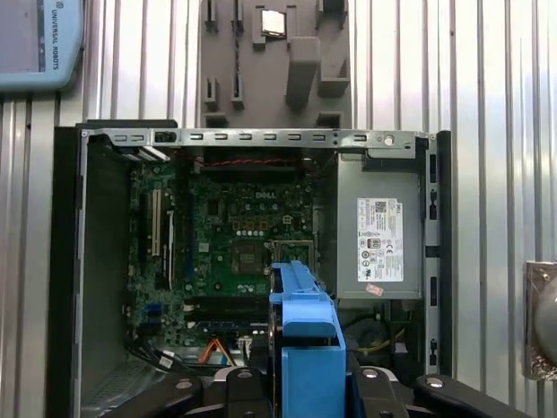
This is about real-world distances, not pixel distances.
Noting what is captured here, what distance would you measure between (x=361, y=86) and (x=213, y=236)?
0.958 feet

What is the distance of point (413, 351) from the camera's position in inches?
12.81

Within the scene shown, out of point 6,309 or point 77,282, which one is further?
point 6,309

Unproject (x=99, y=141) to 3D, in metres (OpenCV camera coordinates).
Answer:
(-0.172, -0.065, 0.340)

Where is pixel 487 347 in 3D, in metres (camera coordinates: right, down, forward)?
(0.289, 0.192, 0.485)

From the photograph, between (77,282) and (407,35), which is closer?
(77,282)

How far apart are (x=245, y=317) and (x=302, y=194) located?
0.579 feet

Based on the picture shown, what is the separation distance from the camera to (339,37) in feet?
1.63

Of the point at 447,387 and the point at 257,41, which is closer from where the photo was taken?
the point at 447,387

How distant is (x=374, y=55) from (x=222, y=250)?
1.139 ft

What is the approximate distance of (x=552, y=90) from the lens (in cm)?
50.6

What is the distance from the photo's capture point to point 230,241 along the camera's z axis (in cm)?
46.9

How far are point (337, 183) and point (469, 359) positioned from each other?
1.133 feet

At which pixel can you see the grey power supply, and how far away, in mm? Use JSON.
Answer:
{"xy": [378, 231], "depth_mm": 332}

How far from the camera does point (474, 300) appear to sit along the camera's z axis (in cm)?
48.8

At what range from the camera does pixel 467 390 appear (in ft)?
0.34

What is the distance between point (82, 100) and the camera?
19.62 inches

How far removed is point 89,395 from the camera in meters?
0.34
